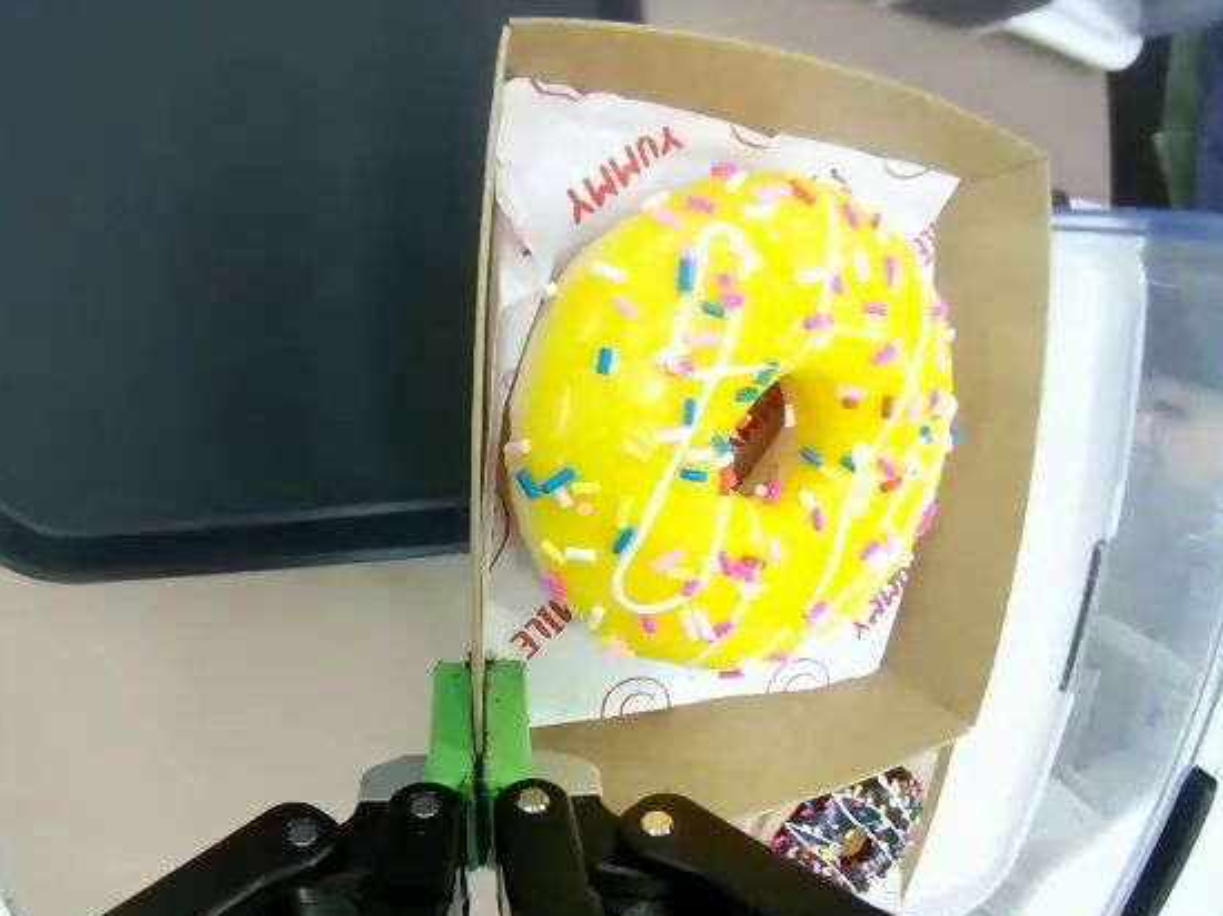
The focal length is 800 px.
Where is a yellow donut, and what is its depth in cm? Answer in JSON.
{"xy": [746, 283], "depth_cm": 12.0}
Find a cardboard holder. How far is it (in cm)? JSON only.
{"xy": [741, 754], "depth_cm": 17.2}
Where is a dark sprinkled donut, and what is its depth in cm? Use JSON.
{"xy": [850, 834], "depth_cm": 33.9}
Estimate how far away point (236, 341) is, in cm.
26.0
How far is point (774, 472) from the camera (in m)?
0.140
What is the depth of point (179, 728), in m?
0.288
